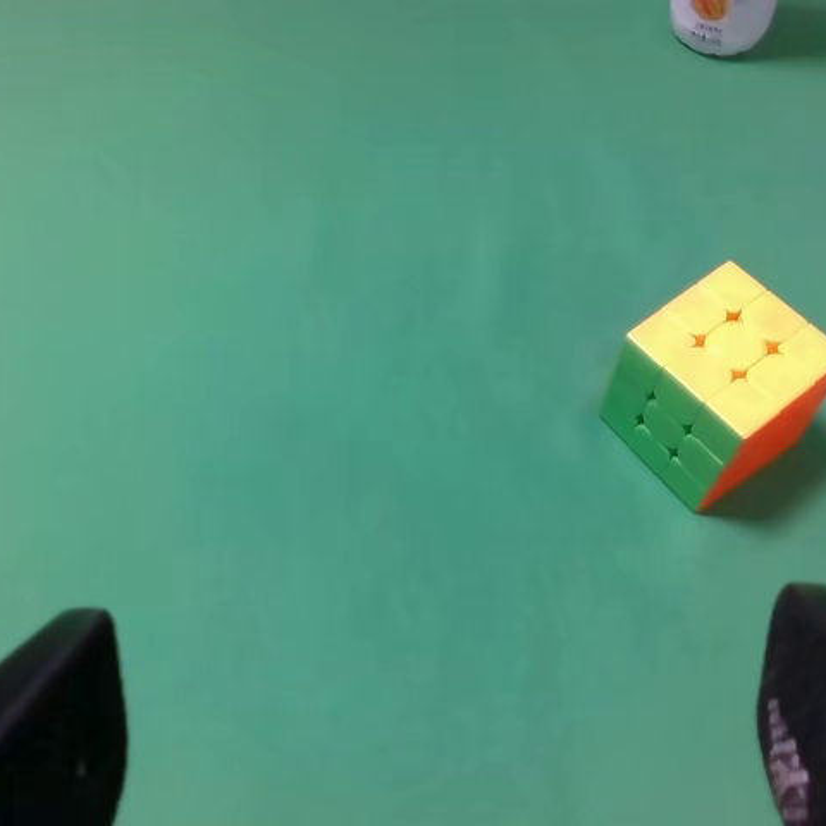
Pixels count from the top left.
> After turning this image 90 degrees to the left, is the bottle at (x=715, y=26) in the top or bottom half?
top
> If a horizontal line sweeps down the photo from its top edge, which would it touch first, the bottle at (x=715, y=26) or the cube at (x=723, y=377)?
the bottle
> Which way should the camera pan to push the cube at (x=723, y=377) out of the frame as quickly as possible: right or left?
left
